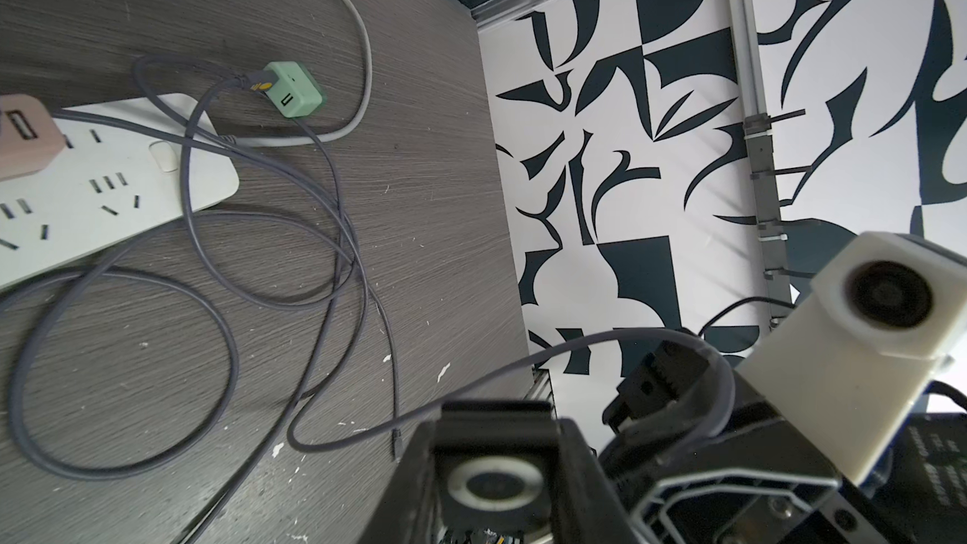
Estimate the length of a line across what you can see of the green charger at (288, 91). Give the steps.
Real size ~ 4.6 cm
Endpoints: (275, 107), (307, 70)
Apparent size = sqrt((307 - 275)**2 + (107 - 70)**2) = 49 px
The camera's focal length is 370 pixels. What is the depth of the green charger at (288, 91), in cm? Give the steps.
Depth = focal length * real size / apparent size = 370 * 4.6 / 49 = 34.7 cm
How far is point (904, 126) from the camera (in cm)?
53.2
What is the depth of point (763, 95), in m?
0.588
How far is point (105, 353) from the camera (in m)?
0.231
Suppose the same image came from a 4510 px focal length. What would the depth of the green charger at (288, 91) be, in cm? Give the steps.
Depth = focal length * real size / apparent size = 4510 * 4.6 / 49 = 423.4 cm
